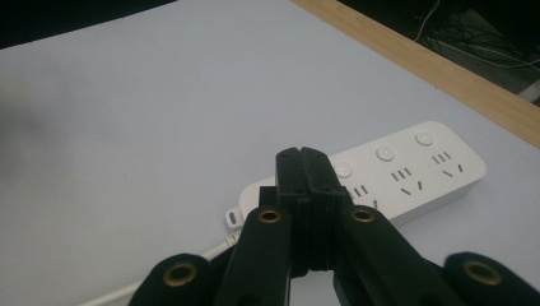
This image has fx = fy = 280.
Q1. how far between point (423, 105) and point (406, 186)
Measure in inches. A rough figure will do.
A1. 6

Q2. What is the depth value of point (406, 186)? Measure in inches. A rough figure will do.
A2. 8

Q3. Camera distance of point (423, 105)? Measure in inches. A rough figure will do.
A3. 13

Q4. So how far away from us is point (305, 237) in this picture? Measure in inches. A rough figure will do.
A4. 3

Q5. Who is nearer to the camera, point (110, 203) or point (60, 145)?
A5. point (110, 203)

